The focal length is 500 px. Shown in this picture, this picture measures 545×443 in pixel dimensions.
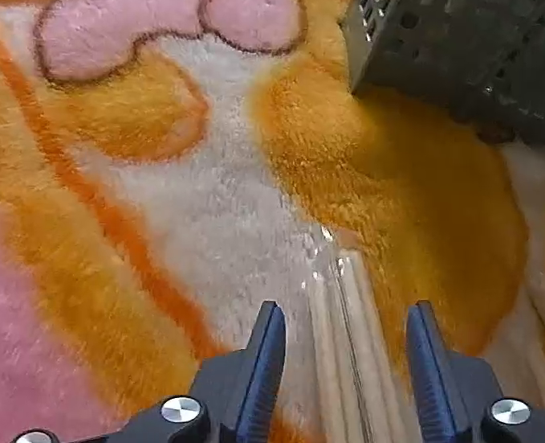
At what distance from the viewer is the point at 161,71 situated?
18.3cm

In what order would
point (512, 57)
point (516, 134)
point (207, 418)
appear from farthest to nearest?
point (516, 134) > point (512, 57) > point (207, 418)

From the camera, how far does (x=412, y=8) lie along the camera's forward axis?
18.4 cm

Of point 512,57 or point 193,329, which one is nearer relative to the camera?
point 193,329

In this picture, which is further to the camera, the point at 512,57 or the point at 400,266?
the point at 512,57

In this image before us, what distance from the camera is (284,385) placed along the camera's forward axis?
0.129m

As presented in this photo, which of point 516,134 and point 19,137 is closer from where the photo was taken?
point 19,137

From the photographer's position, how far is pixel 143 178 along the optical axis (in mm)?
153

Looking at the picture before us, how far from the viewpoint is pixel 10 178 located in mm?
138

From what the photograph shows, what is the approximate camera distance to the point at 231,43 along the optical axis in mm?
208

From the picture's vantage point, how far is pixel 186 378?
0.122 m

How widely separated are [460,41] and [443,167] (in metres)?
0.057

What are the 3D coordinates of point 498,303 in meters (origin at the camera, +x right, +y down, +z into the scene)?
(0.082, 0.031, 0.168)

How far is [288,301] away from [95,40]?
0.422 ft

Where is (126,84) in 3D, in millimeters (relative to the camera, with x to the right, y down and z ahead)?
(-55, -49, 173)

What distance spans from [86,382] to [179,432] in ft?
0.157

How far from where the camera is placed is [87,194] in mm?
144

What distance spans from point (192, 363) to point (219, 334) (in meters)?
0.012

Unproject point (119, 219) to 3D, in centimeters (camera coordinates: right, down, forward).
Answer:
(-4.6, 0.0, 14.2)

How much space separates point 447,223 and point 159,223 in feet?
0.354

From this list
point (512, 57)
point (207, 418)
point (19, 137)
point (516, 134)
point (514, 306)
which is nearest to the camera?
point (207, 418)

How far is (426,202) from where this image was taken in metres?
0.186

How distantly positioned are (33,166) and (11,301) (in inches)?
1.79
